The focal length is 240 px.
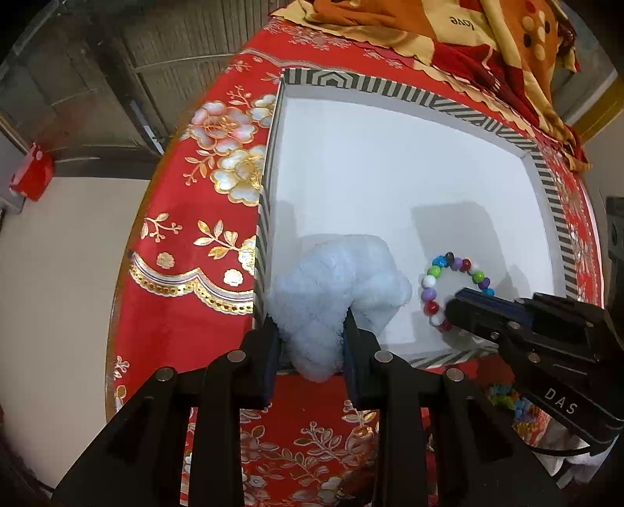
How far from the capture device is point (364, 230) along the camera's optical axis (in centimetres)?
16.4

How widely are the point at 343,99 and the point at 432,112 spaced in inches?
3.68

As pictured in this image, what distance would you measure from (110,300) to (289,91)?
1222 mm

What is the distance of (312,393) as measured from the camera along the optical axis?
136mm

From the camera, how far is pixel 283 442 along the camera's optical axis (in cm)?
12.5

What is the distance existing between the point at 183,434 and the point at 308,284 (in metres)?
0.08

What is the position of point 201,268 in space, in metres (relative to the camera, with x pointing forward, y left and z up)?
(0.148, 0.071, -0.009)

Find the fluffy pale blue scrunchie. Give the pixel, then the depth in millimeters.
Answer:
(335, 289), 103 millimeters

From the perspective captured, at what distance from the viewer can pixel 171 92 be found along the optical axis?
2.202 ft

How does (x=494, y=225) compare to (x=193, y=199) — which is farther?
(x=494, y=225)

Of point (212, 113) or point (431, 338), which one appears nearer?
point (431, 338)

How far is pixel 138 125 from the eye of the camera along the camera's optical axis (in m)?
0.78

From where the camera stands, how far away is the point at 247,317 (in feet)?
0.48

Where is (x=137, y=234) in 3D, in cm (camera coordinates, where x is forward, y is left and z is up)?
(13.8, 12.0, 1.4)

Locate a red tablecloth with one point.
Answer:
[187, 218]

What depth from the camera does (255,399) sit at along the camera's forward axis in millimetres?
65

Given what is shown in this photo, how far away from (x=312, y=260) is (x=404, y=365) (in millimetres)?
58

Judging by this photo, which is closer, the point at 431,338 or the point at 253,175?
the point at 431,338

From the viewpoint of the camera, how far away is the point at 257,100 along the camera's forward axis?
7.51 inches
